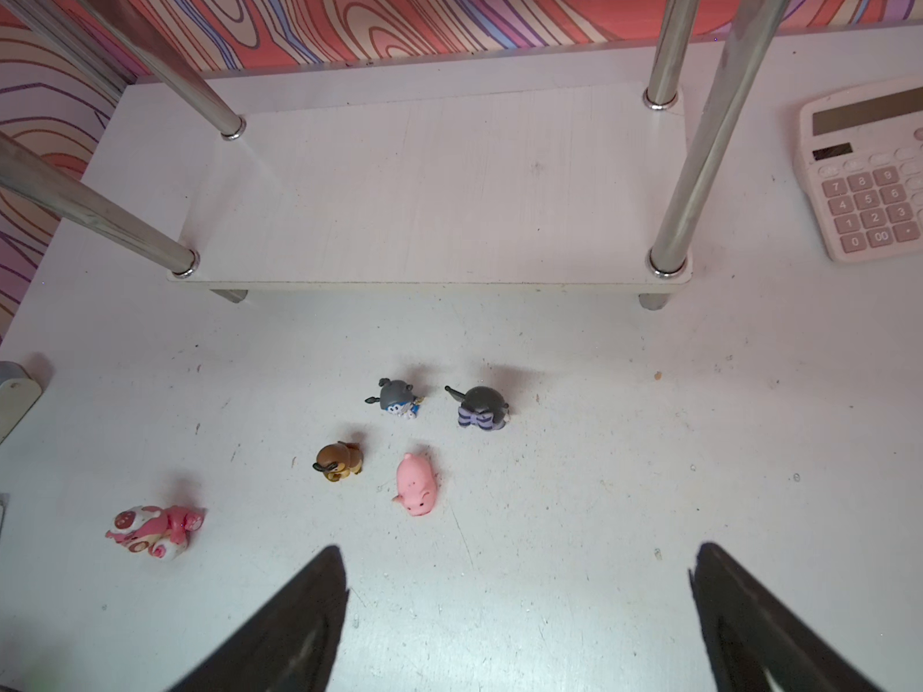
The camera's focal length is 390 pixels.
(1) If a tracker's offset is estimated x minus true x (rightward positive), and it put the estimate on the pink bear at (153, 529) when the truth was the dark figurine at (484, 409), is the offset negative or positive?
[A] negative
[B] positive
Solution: A
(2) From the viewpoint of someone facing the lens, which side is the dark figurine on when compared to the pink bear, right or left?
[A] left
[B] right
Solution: A
